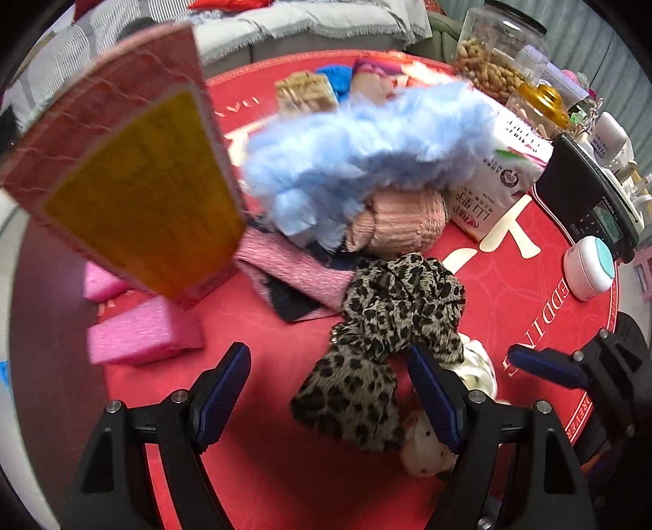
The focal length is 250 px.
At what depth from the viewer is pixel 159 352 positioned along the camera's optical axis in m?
0.11

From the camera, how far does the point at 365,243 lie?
13.6 cm

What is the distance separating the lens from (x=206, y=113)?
6.3 cm

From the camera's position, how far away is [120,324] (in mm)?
101

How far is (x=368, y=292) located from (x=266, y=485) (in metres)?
0.14

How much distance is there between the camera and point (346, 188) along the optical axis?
10.5 cm

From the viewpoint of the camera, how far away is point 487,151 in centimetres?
10.2

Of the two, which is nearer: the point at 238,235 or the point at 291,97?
the point at 238,235

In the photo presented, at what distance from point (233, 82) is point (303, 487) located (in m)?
0.48

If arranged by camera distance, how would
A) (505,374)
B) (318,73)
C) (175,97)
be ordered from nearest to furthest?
(175,97) → (505,374) → (318,73)

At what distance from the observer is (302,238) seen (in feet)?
0.40

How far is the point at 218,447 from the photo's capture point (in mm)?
121

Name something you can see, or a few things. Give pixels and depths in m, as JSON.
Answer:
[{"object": "round red tablecloth", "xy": [265, 468], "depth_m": 0.118}, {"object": "leopard-print fabric scrunchie", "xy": [383, 334], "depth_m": 0.114}, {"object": "tall pink-and-yellow cardboard box", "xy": [142, 195], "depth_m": 0.069}, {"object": "pink crinkled cloth", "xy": [294, 267], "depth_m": 0.125}]

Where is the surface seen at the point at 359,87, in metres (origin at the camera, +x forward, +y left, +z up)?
(0.148, -0.023, 0.144)

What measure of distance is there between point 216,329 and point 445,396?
0.448 ft

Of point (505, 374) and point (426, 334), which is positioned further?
point (505, 374)

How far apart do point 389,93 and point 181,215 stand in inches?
5.96

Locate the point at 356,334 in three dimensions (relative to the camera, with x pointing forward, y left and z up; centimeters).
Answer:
(12.1, -1.4, -2.8)
